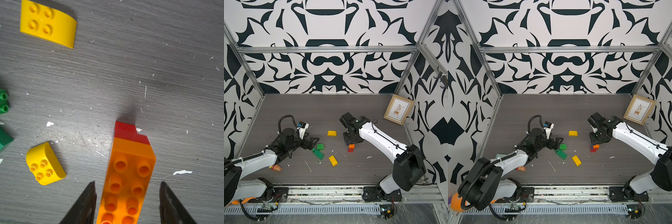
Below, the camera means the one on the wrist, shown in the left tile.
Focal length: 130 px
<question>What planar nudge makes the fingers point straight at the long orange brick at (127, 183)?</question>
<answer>0.1 inches left and 0.1 inches up.</answer>
